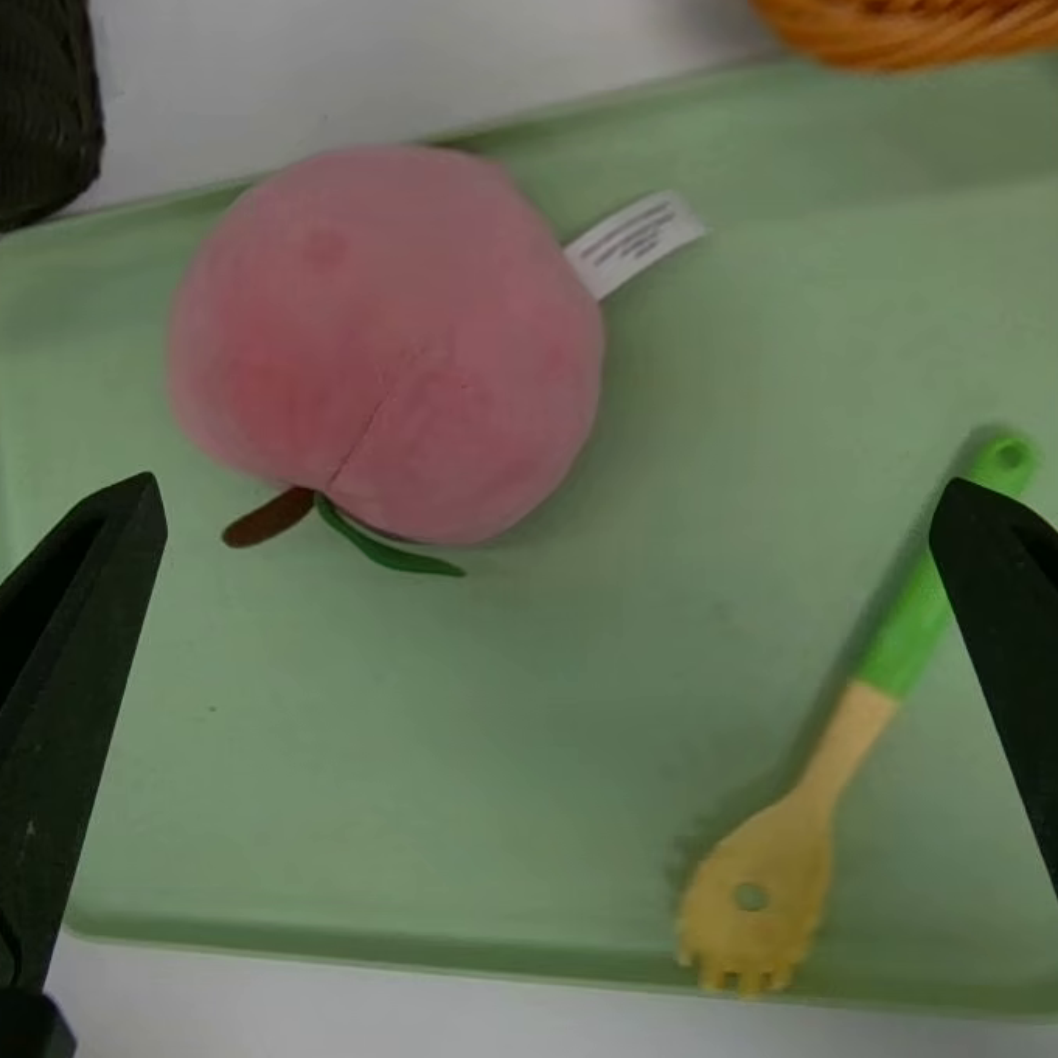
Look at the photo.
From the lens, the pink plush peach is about 24.3 cm away.
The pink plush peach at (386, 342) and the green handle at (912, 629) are 16.1 cm apart.
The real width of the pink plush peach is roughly 11.3 cm.
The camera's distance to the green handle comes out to 27.3 cm.
